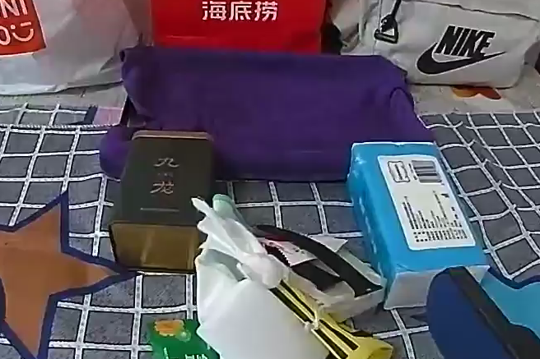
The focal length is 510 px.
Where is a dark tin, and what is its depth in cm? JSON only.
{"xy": [162, 205], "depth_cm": 40.2}
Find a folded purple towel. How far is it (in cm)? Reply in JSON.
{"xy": [267, 107], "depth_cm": 62.1}
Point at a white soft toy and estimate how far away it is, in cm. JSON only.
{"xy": [255, 316], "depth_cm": 31.7}
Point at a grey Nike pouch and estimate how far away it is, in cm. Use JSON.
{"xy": [453, 25], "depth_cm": 63.2}
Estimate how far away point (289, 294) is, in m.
0.337
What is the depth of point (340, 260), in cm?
38.9
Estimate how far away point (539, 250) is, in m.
0.417
